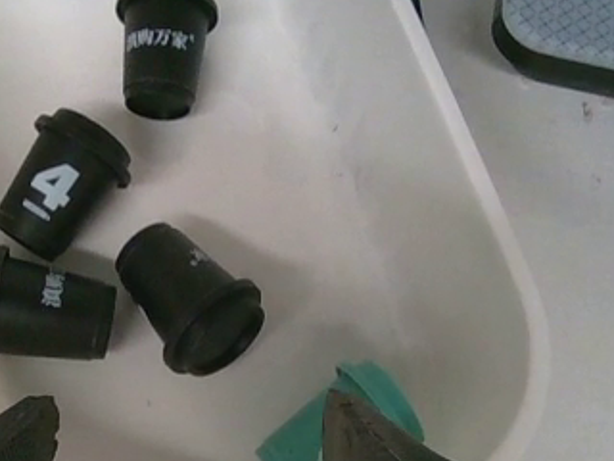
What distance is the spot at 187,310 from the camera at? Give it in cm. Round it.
Close to 22 centimetres.
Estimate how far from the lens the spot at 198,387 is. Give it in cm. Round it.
24 centimetres or so.
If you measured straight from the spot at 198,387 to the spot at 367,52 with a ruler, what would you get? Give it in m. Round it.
Close to 0.12 metres.
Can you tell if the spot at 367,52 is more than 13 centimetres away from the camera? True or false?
true
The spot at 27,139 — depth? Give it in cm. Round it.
The spot at 27,139 sits about 27 centimetres away.
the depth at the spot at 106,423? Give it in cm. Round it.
Approximately 23 centimetres.
